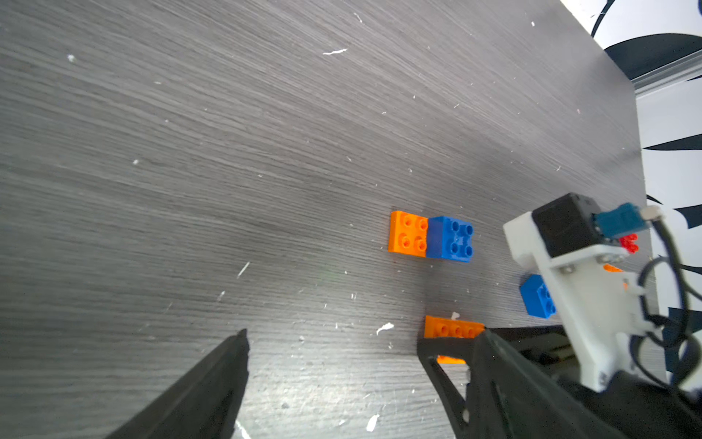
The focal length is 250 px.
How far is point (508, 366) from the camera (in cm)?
7.6
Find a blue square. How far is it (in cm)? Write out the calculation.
Position in the image: (449, 232)
Edge pixels: (427, 237), (470, 240)
Size in the image = √((470 - 427)² + (240 - 237)²) = 43 px
Real size ≈ 3.5 cm
Distance from the camera = focal length · real size / size in the image = 250 · 3.5 / 43 = 20.3 cm
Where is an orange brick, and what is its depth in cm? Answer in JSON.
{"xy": [408, 226], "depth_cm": 20.0}
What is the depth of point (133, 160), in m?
0.14
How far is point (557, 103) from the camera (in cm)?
38.1
